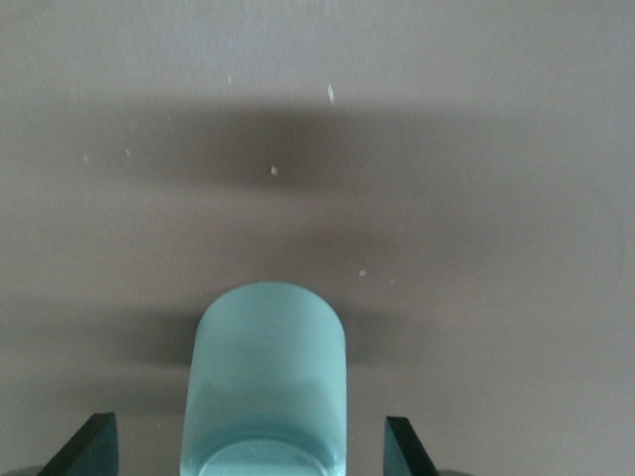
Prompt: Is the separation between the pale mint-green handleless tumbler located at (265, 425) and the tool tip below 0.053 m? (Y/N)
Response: Y.

